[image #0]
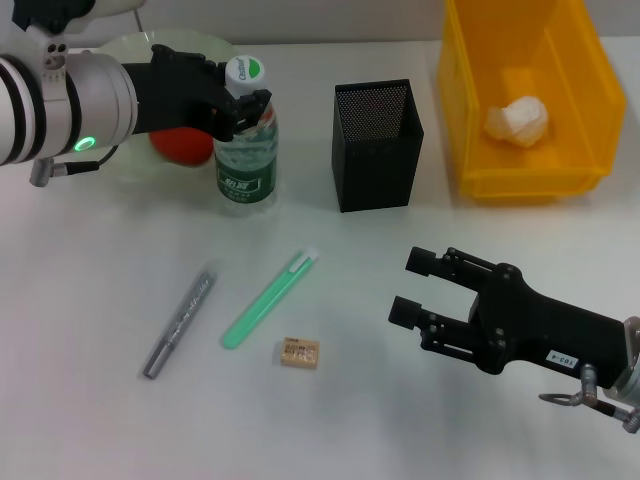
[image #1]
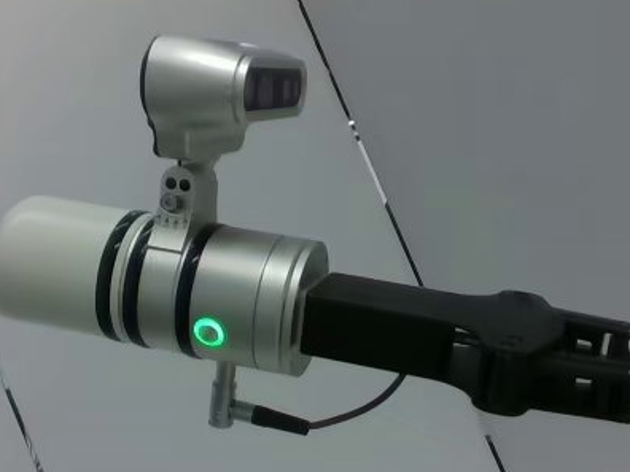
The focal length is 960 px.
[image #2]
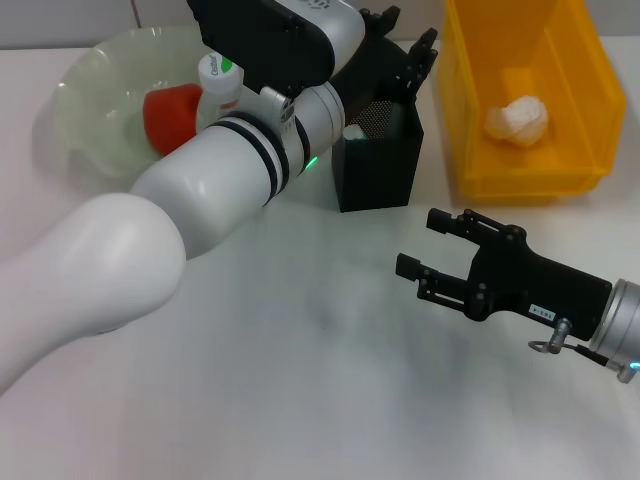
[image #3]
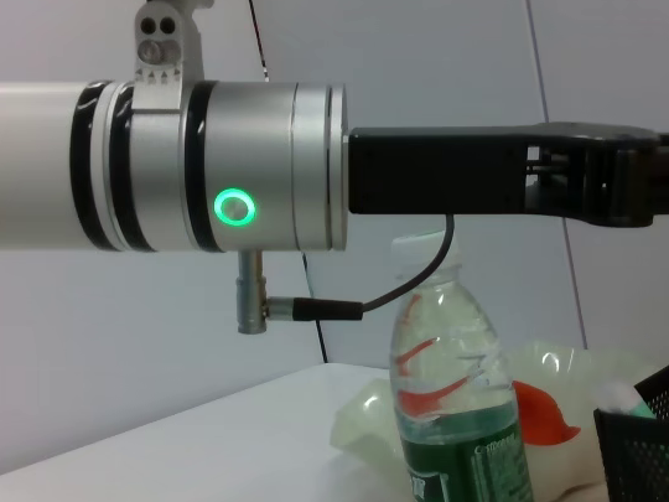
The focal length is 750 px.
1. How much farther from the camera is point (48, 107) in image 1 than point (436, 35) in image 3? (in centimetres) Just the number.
20.4
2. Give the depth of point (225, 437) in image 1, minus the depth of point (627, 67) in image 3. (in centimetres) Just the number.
32.7
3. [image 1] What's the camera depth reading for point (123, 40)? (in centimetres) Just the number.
91.6
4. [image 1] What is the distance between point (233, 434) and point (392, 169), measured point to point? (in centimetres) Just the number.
29.7
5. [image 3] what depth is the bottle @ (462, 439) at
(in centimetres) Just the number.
34.4
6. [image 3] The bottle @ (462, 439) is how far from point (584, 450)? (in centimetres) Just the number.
10.9
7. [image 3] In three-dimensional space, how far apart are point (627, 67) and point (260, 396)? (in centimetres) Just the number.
51.7
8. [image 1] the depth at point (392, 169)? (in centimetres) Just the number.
94.0
